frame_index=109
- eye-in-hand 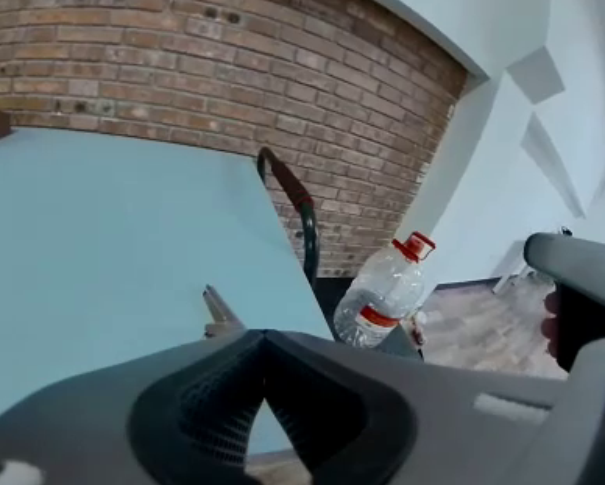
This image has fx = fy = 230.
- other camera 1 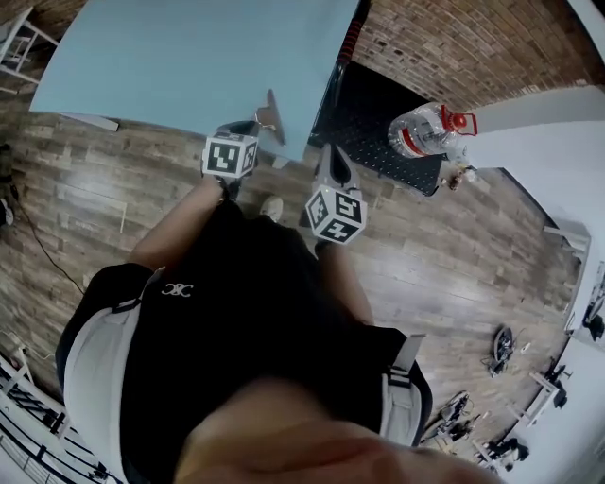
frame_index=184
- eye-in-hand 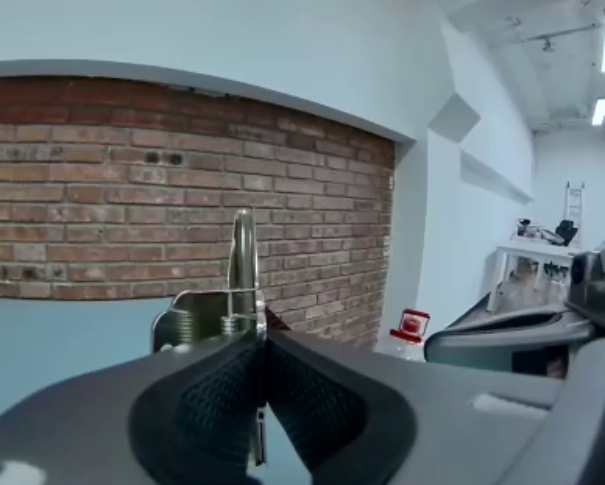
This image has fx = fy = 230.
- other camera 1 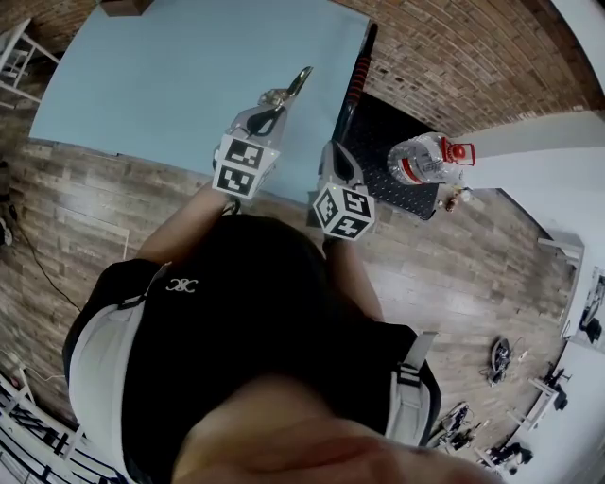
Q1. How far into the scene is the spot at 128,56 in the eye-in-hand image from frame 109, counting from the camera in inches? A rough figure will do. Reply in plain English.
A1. I'd estimate 18 in.

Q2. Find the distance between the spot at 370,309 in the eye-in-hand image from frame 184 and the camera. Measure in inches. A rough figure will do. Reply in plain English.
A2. Estimated at 50 in.

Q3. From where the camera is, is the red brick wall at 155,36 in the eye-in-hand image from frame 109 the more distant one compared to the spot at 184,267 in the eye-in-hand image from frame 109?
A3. Yes.

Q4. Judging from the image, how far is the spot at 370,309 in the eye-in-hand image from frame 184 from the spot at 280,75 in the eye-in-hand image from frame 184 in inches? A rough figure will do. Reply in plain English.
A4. Roughly 46 in in a straight line.

